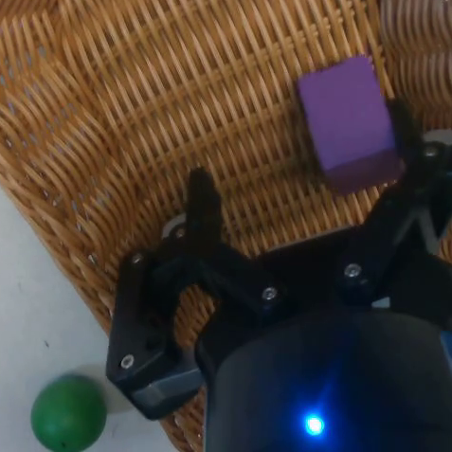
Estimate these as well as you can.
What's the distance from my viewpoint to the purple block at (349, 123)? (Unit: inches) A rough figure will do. It's roughly 9 in from the lens.
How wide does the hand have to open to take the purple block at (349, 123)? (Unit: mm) Probably around 31 mm.
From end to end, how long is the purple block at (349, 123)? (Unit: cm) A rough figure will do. I'd say 5 cm.
